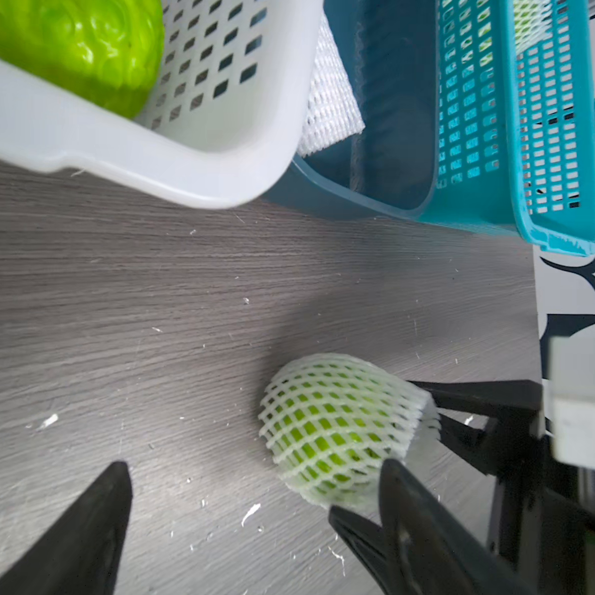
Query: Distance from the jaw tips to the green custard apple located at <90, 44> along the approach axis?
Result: 66 mm
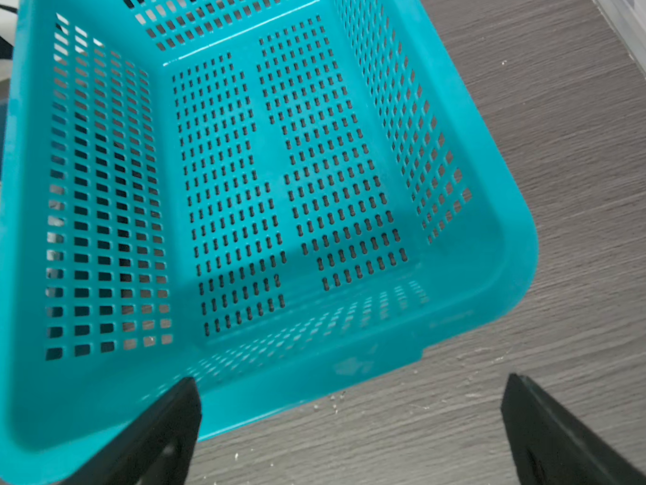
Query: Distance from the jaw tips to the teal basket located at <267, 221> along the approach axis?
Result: 169 mm
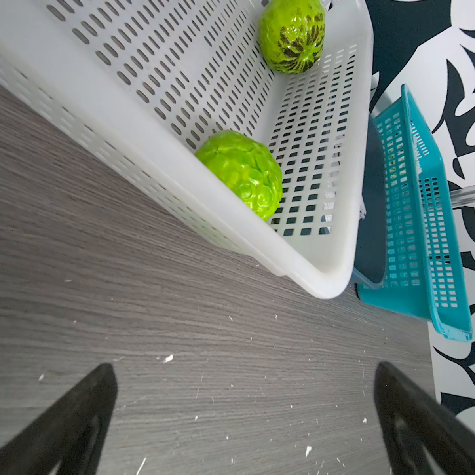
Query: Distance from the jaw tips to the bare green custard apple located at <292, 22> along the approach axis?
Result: 271 mm
